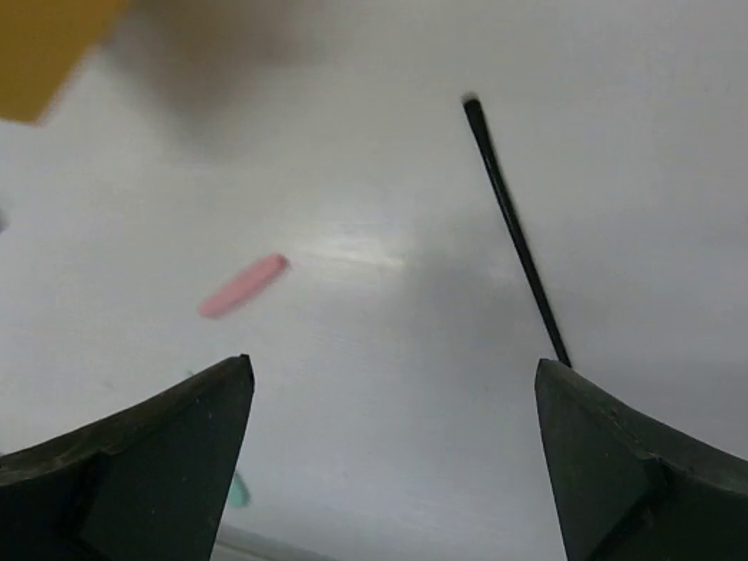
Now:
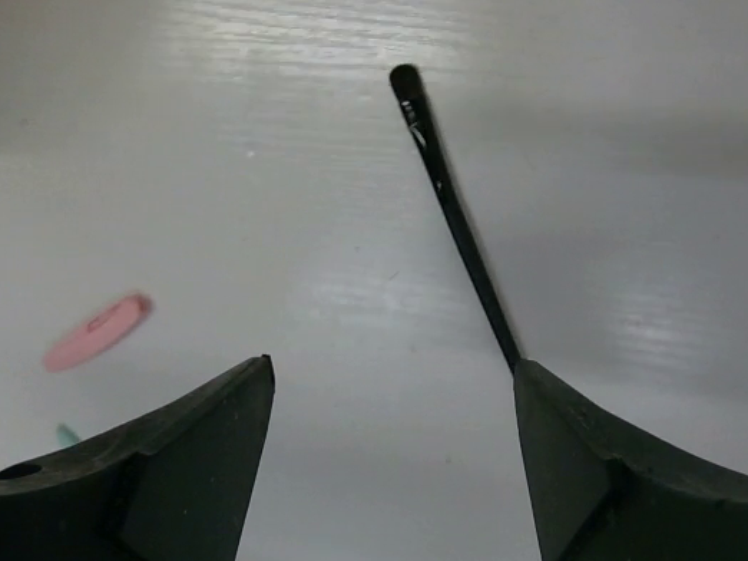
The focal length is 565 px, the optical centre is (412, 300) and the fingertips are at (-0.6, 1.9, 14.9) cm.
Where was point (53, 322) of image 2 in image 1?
[217, 278]
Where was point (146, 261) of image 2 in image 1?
[292, 232]
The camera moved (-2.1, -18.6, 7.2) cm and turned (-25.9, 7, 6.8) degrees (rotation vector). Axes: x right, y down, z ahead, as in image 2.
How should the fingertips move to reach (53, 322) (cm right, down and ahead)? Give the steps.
Same point in image 1: (217, 278)
Lens distortion: small
Without the rotation = (217, 278) rotated by (25.9, -7, -6.8) degrees = (86, 23)
Shift in y = 23 − 322 = -299 px
Pixels from centre = 23 − 300 = -277 px
Depth = (focal length × move down − pixels from centre × move ahead) ÷ shift = (565 × (-18.6) − (-277) × 7.2) ÷ (-299) = (-10509 − (-1994.4)) ÷ (-299) = -8514.6 ÷ (-299) = 28.5 cm
Right of the camera ≈ -18.4 cm
Down from the camera ≈ 1.1 cm
From the fingertips = (right, down, depth) − fingertips = (-18.4, 1.1, 28.5) − (-0.6, 1.9, 14.9) = (-17.8, -0.8, 13.6) cm
Is that point where the fingertips would close? no
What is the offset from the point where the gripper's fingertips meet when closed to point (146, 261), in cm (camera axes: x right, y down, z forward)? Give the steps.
Same point in image 1: (292, 232)
Lens distortion: small
Without the rotation = (292, 232) rotated by (25.9, -7, -6.8) degrees = (161, -48)
Shift in y = -48 − 261 = -309 px
Pixels from centre = -48 − 300 = -348 px
Depth = (focal length × move down − pixels from centre × move ahead) ÷ shift = (565 × (-18.6) − (-348) × 7.2) ÷ (-309) = (-10509 − (-2505.6)) ÷ (-309) = -8003.4 ÷ (-309) = 25.9 cm
Right of the camera = (x − centre x) × depth ÷ focal length = (146 − 412) × 25.9 ÷ 565 = -12.2 cm
Down from the camera = (y − centre y) × depth ÷ focal length = (261 − 300) × 25.9 ÷ 565 = -1.8 cm
From the fingertips = (right, down, depth) − fingertips = (-12.2, -1.8, 25.9) − (-0.6, 1.9, 14.9) = (-11.6, -3.7, 11.0) cm
Is that point where the fingertips would close? no
